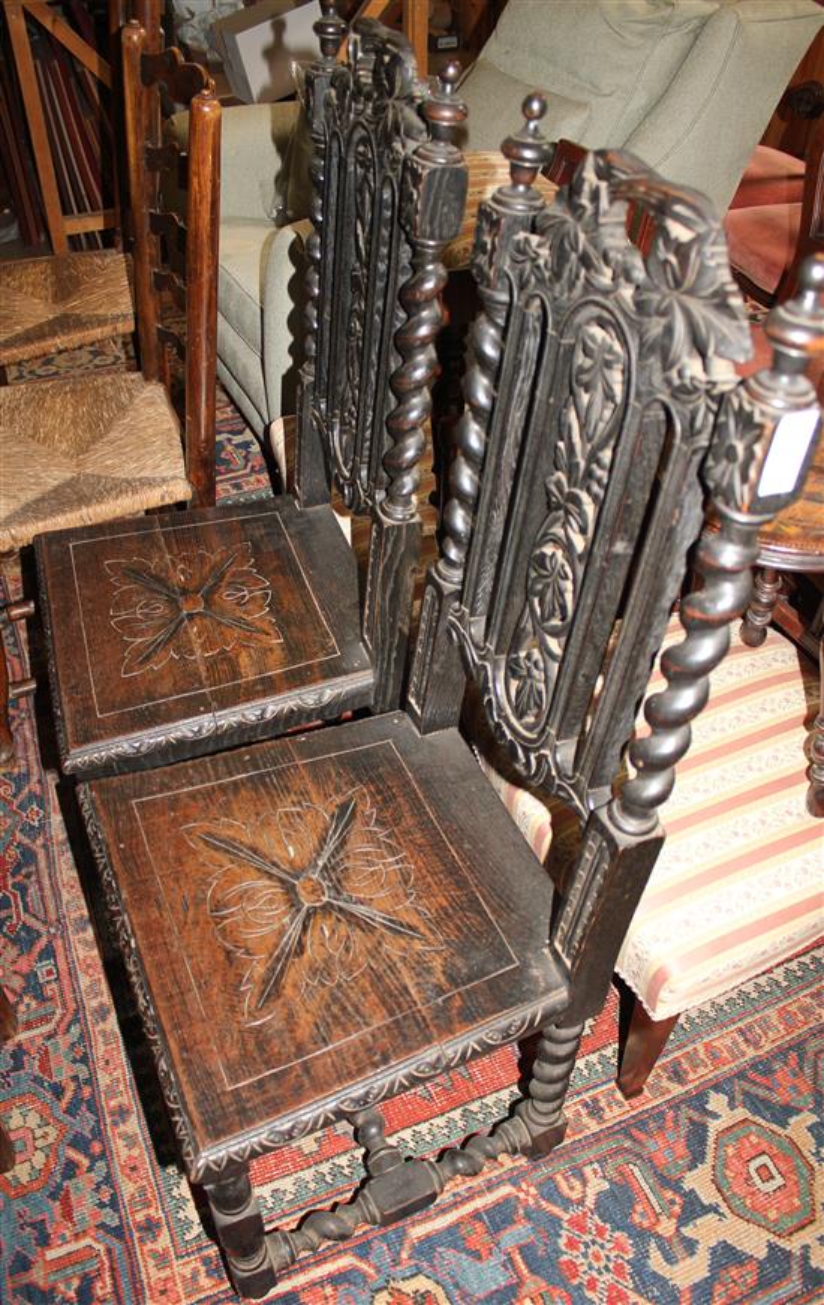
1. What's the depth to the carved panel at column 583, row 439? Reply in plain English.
It's about 123 cm away.
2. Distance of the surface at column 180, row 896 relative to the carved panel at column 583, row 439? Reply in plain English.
Roughly 62 cm.
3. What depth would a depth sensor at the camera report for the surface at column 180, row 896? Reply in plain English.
Estimated at 141 cm.
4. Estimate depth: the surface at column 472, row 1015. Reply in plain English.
135 cm, roughly.
